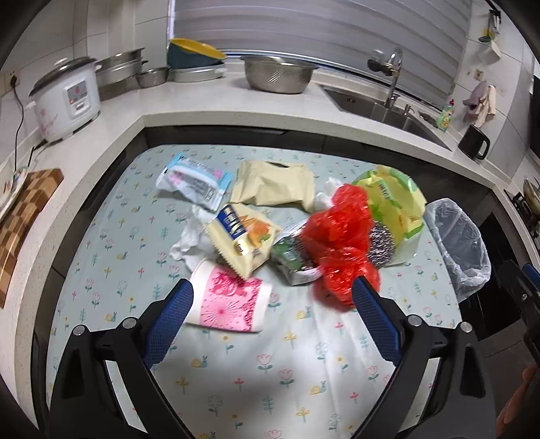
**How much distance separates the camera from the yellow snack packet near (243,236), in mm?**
About 214 millimeters

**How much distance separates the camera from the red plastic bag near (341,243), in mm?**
About 213 millimeters

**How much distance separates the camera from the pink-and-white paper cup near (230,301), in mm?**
About 196 millimeters

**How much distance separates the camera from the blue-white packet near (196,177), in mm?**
About 310 millimeters

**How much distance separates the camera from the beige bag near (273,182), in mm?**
About 334 millimeters

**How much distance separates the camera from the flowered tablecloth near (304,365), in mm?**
About 190 millimeters

